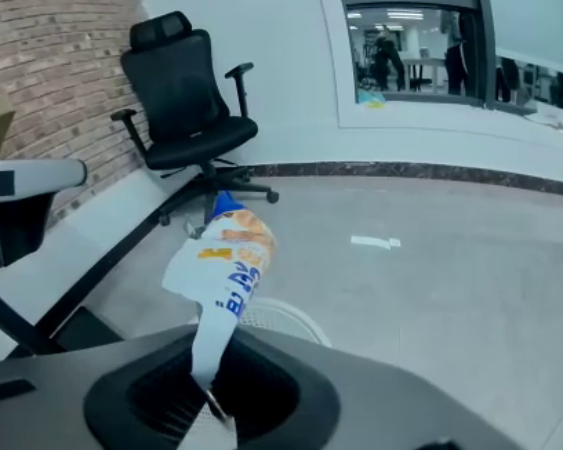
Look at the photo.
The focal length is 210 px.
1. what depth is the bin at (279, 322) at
38.4 centimetres
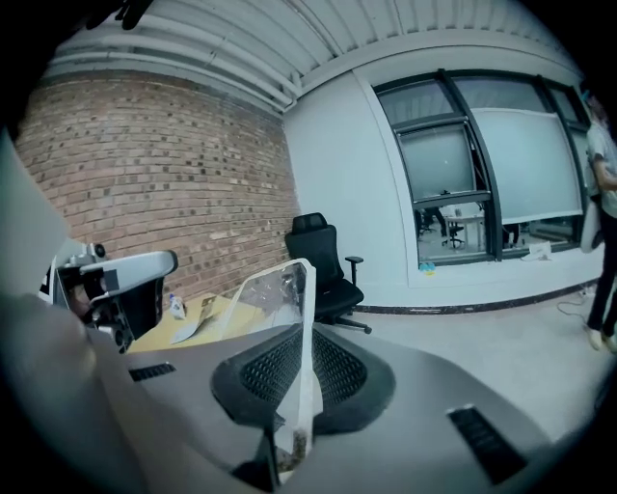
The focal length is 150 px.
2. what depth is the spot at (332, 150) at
133.1 centimetres
